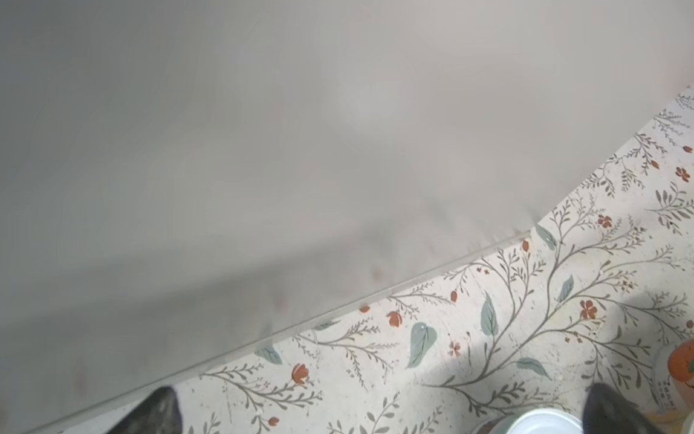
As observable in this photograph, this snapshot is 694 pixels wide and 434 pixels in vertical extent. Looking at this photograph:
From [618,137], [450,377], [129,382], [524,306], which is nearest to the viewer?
[618,137]

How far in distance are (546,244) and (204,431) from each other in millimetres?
299

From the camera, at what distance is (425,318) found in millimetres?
322

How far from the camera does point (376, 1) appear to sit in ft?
0.25

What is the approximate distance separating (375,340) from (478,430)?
89mm

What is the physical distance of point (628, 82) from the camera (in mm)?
157

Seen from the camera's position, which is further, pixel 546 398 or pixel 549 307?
pixel 549 307

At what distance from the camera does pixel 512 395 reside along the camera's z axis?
0.30m

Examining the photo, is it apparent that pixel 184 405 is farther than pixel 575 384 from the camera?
No

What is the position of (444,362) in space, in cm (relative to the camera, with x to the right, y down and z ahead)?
(7.4, 10.0, 31.0)

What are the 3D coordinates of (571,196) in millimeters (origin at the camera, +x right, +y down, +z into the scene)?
(221, -19, 383)

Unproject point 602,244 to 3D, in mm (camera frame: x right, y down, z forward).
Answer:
(238, 23, 365)

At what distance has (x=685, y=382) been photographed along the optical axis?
286 millimetres

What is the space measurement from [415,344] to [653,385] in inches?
7.63

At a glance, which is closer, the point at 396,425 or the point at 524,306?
the point at 396,425

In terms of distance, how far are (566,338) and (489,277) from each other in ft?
0.24

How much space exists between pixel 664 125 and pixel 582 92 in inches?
15.96

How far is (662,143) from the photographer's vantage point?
1.395 feet

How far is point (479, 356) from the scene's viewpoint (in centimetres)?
31.4

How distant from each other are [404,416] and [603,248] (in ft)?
0.76

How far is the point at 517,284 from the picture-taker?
13.41 inches

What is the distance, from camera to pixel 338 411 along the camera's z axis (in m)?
0.29

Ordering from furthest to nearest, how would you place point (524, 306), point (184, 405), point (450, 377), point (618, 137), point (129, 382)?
point (524, 306)
point (450, 377)
point (184, 405)
point (129, 382)
point (618, 137)
